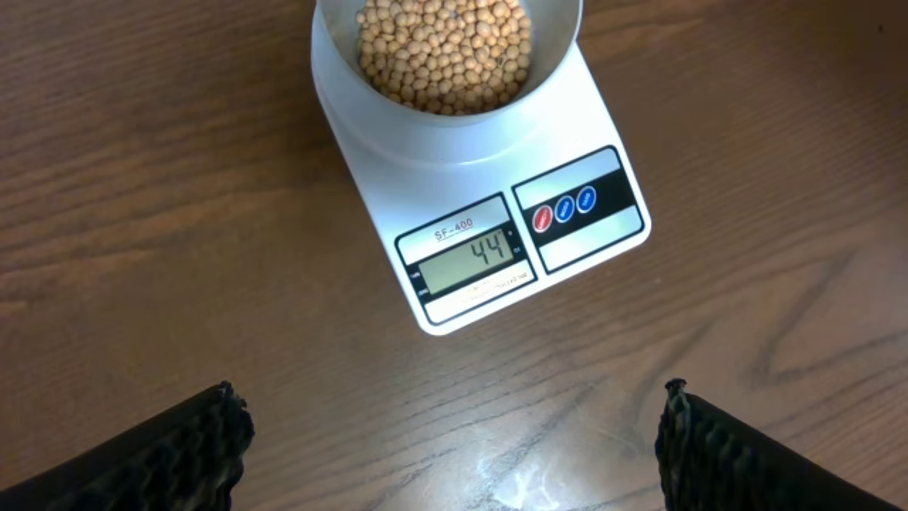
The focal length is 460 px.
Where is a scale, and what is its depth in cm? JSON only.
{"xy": [502, 196], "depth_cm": 26.3}
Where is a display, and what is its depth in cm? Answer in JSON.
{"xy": [480, 254], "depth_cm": 26.3}
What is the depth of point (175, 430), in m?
0.077
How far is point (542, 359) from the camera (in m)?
0.280
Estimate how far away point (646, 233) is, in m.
0.275
